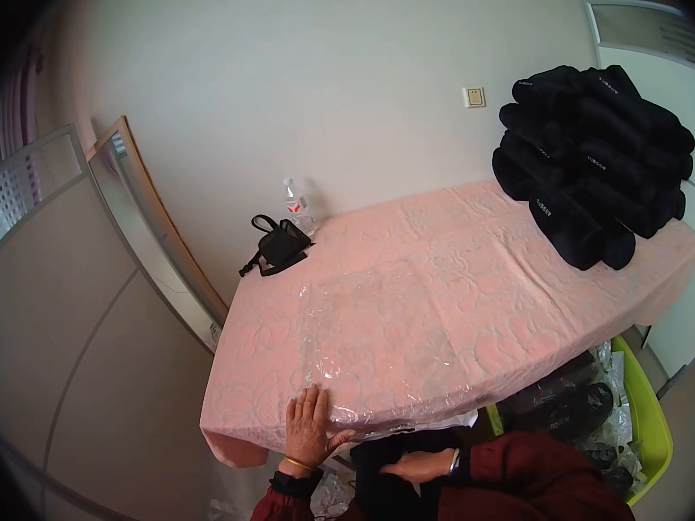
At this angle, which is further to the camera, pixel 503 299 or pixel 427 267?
pixel 427 267

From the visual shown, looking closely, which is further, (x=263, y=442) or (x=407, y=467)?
(x=263, y=442)

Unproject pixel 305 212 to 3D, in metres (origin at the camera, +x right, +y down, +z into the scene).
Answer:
(-0.153, -0.174, 0.942)

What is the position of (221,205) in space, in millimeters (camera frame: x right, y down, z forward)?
(-838, -367, 1607)

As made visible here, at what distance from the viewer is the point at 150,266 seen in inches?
45.59

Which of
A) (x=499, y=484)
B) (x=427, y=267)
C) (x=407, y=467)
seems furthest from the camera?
(x=427, y=267)

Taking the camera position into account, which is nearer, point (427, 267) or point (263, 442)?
point (263, 442)

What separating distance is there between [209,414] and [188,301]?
1.265 meters

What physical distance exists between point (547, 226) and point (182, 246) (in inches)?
54.17

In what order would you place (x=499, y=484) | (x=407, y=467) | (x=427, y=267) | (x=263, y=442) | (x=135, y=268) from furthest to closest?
(x=135, y=268), (x=427, y=267), (x=263, y=442), (x=407, y=467), (x=499, y=484)

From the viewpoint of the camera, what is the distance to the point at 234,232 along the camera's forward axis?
164.3cm

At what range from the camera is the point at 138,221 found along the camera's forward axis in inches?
38.80

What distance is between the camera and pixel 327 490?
2.534 ft

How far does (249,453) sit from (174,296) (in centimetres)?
120.8

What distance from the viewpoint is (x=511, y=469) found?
0.253m

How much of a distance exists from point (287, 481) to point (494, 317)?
494 mm

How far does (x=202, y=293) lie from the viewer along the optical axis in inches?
45.25

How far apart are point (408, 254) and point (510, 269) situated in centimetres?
28.2

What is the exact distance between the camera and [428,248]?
2.366 ft

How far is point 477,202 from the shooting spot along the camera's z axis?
84.4 centimetres

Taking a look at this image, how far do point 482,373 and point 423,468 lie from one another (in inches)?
8.21

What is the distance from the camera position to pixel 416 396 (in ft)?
1.324

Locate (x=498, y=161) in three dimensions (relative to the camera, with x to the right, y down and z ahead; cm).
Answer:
(57.4, -39.0, 86.0)
